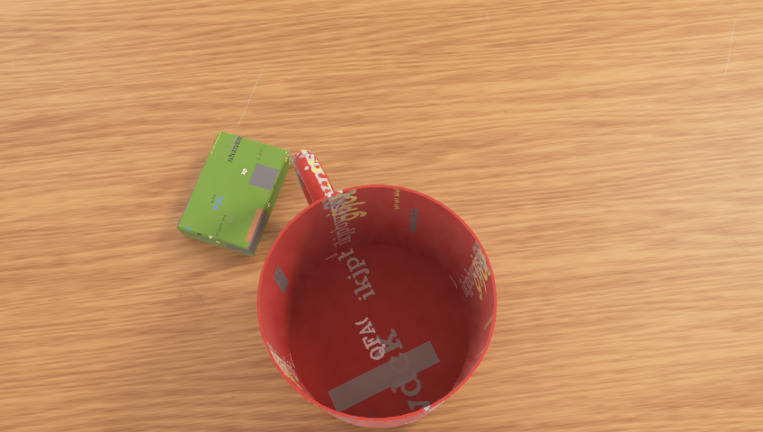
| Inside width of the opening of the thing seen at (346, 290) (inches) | 3 inches |
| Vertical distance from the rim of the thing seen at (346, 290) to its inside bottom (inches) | 3 inches |
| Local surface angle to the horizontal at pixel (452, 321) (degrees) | 0 deg |
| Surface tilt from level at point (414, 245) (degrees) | 90 deg |
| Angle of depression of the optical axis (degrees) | 71 deg |
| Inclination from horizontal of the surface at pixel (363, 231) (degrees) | 90 deg |
